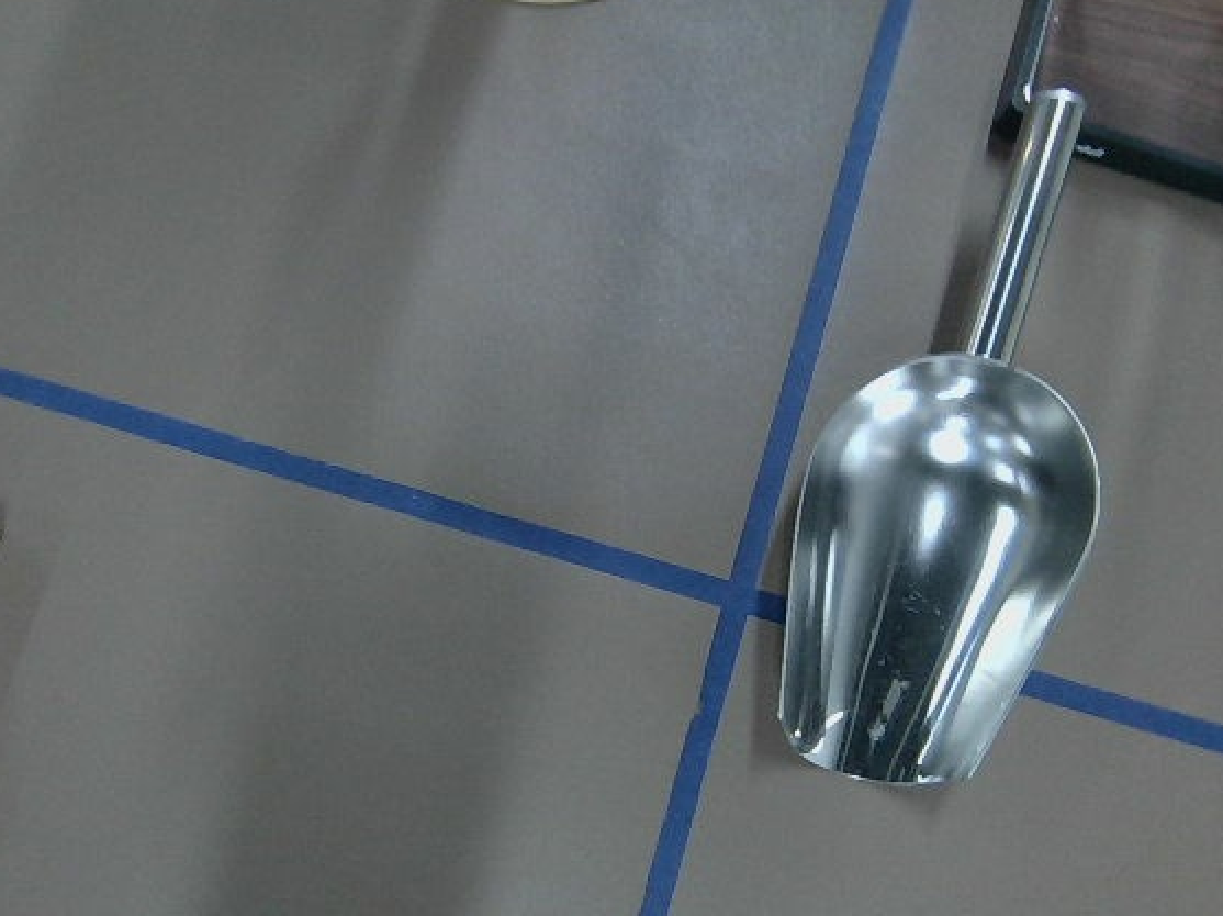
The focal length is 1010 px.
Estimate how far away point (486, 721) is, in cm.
35.9
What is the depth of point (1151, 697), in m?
0.367
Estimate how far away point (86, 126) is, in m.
0.383
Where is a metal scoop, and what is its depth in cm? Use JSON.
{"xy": [949, 499], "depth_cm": 33.3}
